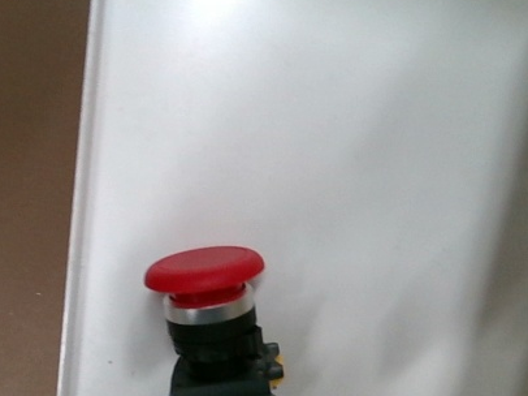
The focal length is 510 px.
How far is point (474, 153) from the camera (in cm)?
18.7
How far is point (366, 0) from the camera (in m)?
0.18
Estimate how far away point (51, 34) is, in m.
0.32
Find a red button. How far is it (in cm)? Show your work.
Pixel: (208, 276)
Edge pixels: (148, 286), (263, 267)
Size in the image = sqrt((263 - 148)**2 + (286 - 267)**2) = 117 px
Physical size ~ 3.9 cm
Distance = focal length * physical size / size in the image = 510 * 3.9 / 117 = 17.0 cm
